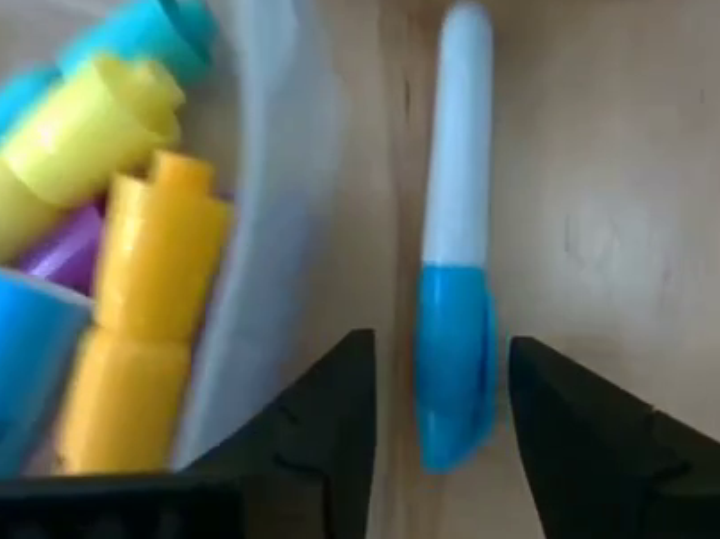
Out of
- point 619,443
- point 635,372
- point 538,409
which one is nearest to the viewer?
point 619,443

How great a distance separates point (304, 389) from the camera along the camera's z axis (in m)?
0.081

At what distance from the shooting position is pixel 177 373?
92 mm

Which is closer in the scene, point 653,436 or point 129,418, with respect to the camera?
point 653,436

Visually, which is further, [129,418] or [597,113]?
[597,113]

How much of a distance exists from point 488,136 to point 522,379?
0.045m

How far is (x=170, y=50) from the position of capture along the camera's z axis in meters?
0.106

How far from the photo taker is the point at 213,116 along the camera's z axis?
0.119m

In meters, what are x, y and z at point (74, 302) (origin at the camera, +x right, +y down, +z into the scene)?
(-0.044, 0.005, 0.092)

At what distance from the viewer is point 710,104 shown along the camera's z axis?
106 millimetres

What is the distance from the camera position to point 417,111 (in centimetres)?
11.6

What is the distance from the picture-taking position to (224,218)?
0.094 m

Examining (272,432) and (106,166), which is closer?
(272,432)

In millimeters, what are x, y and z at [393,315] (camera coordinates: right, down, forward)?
(7, 9, 117)

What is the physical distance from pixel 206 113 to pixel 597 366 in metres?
0.093

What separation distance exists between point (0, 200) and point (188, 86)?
0.041 meters

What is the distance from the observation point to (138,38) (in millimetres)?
104

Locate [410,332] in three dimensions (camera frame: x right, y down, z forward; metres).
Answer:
(0.010, 0.013, 0.117)

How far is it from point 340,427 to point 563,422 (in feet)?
0.105

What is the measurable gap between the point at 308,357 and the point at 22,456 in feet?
0.167

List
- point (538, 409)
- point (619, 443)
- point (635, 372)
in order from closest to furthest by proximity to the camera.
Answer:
point (619, 443) < point (538, 409) < point (635, 372)

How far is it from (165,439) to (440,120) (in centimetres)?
7.3

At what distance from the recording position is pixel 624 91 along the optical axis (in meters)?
0.109
